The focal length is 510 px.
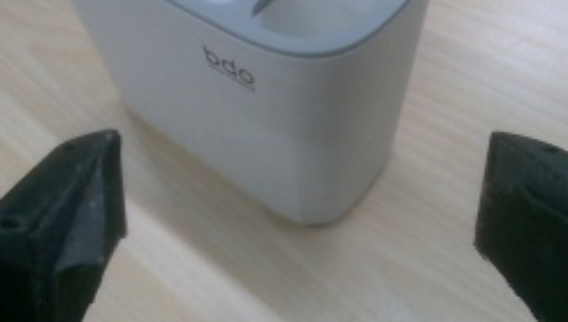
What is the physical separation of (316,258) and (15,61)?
8.41 inches

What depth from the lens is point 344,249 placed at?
8.85 inches

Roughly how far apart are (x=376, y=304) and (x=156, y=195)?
11.1cm

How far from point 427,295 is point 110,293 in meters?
0.133

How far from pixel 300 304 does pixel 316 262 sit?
0.063 feet

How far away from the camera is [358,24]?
0.134 metres

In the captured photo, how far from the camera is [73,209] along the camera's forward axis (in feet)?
0.247

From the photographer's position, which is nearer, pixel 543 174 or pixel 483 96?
pixel 543 174

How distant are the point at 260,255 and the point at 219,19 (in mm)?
118

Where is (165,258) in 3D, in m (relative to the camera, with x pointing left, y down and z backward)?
(0.053, 0.043, -0.225)

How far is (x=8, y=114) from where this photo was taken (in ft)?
0.881

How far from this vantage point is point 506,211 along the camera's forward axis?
0.093 m

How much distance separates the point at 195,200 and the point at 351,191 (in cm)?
7.5

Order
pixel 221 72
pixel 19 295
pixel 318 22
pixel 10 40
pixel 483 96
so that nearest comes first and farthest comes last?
pixel 19 295 → pixel 221 72 → pixel 318 22 → pixel 483 96 → pixel 10 40

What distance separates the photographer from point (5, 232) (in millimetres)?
63

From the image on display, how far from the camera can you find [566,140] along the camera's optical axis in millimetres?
251

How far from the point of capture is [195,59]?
0.528ft

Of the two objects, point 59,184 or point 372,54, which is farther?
point 372,54

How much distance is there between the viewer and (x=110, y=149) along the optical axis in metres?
0.089

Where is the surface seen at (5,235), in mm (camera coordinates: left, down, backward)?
(36, 9, -63)

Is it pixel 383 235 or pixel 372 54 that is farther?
pixel 383 235

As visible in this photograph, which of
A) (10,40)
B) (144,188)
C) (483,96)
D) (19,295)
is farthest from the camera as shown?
(10,40)

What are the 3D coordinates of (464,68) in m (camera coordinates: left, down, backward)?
(-0.098, -0.051, -0.278)
